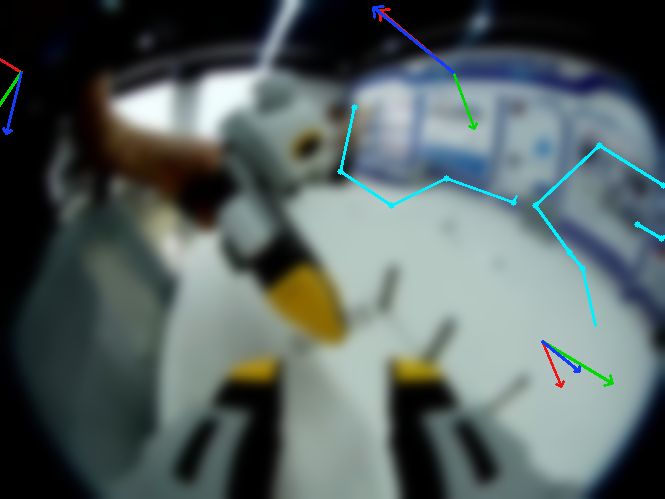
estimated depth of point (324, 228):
47.4 centimeters.
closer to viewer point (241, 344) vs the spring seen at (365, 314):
Point (241, 344).
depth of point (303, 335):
21.6 centimeters.
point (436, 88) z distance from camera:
196.6 centimeters.
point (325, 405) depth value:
14.9 centimeters.
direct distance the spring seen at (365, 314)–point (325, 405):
12.0 centimeters.
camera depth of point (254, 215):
10.5 centimeters.
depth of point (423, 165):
240.4 centimeters.
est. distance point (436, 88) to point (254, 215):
313.5 centimeters.
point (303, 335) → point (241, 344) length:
6.6 centimeters.
